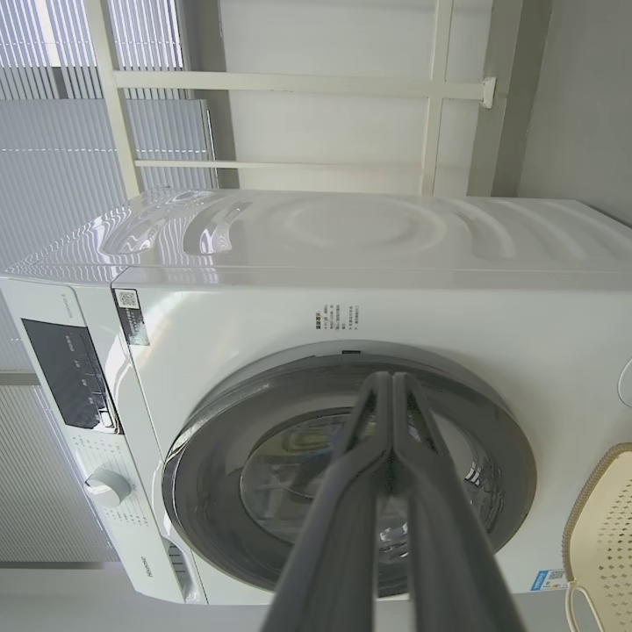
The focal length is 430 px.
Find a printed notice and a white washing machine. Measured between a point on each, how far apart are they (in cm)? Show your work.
Printed notice: pixel (338, 317), depth: about 44.8 cm
White washing machine: pixel (217, 308), depth: about 43.4 cm
Offset in the image plane: about 12.1 cm
Depth offset = 44.8 - 43.4 = 1.4 cm
Total distance = sqrt(offset in the image plane^2 + depth offset^2) = sqrt(12.1^2 + 1.4^2) = 12.2 cm
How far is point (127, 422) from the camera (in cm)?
50.4
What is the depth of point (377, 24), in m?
1.001
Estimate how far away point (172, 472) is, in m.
0.498
